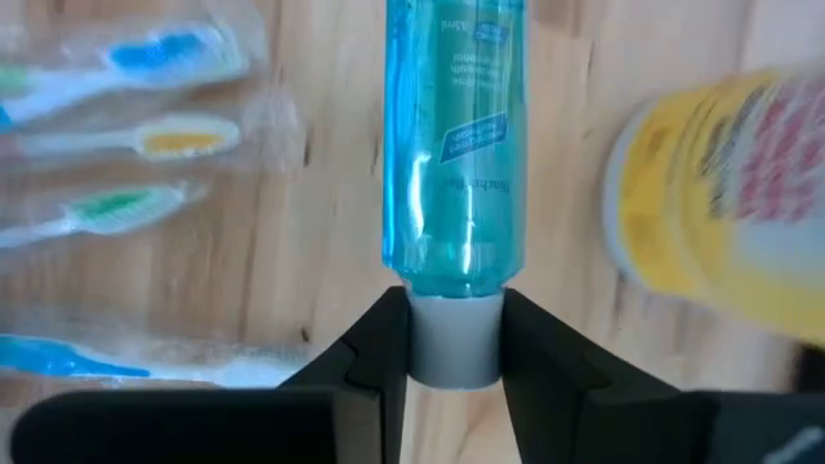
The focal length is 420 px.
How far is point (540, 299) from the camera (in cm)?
20.0
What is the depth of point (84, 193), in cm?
13.9
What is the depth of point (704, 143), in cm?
15.2
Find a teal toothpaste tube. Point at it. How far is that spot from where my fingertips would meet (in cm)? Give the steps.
Where the fingertips would meet: at (453, 304), depth ≈ 10.9 cm
Teal toothpaste tube: at (450, 142), depth ≈ 8.6 cm
Forward = object depth − fingertip depth = 8.6 − 10.9 = -2.3 cm
Right of the fingertips ≈ -0.3 cm
Down from the fingertips ≈ -3.7 cm
Total distance = √(forward² + right² + down²) = √((-2.3)² + (-0.3)² + (-3.7)²) = 4.4 cm
